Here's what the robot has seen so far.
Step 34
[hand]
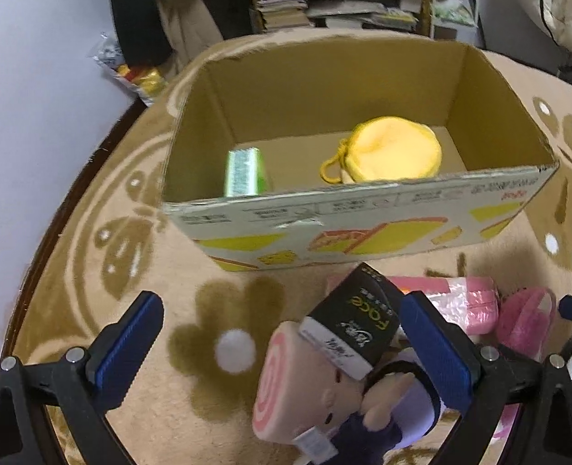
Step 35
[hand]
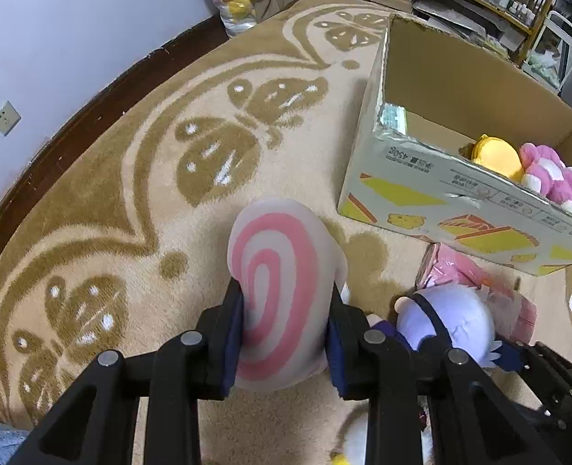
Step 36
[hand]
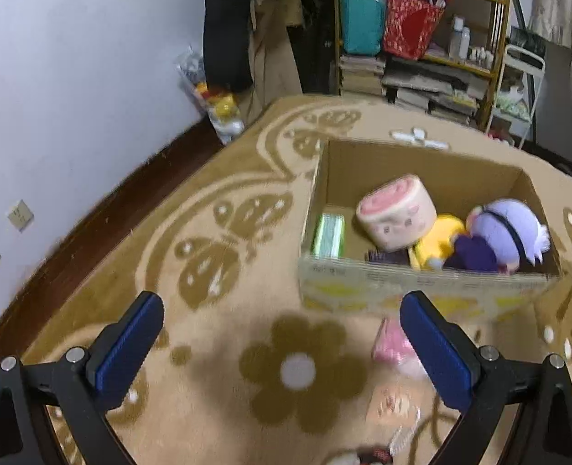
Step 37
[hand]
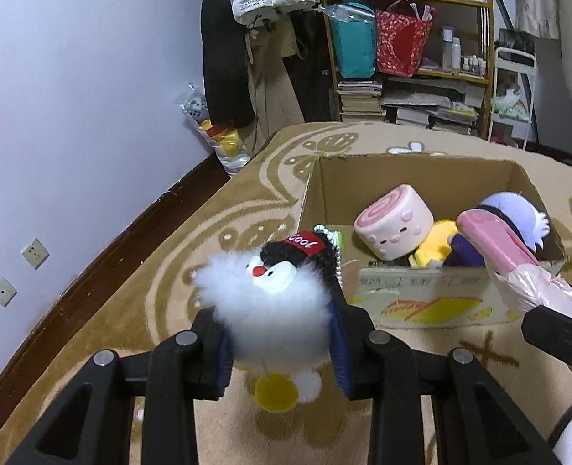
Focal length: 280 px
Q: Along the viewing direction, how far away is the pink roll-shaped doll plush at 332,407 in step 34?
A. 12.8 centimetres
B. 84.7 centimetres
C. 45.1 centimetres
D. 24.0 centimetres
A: A. 12.8 centimetres
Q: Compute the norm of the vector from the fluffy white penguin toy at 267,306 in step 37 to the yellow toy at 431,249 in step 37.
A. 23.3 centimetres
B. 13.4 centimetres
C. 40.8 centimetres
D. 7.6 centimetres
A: A. 23.3 centimetres
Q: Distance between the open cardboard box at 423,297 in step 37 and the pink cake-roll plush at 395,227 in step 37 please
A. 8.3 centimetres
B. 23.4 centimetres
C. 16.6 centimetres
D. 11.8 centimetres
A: A. 8.3 centimetres
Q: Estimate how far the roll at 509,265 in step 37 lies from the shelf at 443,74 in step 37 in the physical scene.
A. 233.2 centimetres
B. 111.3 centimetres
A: B. 111.3 centimetres
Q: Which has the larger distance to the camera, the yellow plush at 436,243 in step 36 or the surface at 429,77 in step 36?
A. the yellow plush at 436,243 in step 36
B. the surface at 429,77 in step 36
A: B. the surface at 429,77 in step 36
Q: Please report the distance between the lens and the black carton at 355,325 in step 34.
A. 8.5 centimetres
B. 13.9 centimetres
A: B. 13.9 centimetres
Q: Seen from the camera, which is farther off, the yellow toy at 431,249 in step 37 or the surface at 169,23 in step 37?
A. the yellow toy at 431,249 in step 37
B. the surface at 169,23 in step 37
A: B. the surface at 169,23 in step 37
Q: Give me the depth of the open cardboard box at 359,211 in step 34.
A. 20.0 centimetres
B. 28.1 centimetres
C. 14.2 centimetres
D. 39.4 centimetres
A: C. 14.2 centimetres
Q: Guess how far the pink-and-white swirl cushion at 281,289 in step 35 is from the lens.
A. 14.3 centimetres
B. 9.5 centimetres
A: B. 9.5 centimetres
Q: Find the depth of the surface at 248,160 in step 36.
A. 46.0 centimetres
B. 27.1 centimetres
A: A. 46.0 centimetres
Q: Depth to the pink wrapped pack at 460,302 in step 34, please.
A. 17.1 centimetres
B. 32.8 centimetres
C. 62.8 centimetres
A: A. 17.1 centimetres
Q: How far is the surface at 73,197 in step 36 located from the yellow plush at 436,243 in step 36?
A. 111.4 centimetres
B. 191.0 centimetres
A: A. 111.4 centimetres
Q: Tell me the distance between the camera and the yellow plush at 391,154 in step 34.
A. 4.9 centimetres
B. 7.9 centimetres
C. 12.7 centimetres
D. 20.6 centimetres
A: D. 20.6 centimetres
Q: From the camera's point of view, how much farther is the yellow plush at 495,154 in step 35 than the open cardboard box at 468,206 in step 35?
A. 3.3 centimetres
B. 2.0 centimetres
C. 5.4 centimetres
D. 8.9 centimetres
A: C. 5.4 centimetres
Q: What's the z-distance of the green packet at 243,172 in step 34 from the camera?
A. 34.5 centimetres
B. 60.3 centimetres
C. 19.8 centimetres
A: C. 19.8 centimetres
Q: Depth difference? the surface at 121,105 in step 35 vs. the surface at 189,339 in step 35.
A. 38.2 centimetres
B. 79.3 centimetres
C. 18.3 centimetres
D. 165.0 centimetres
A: B. 79.3 centimetres
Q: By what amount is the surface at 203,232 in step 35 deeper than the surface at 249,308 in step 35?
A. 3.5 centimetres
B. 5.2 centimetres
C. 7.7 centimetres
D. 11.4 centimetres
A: D. 11.4 centimetres
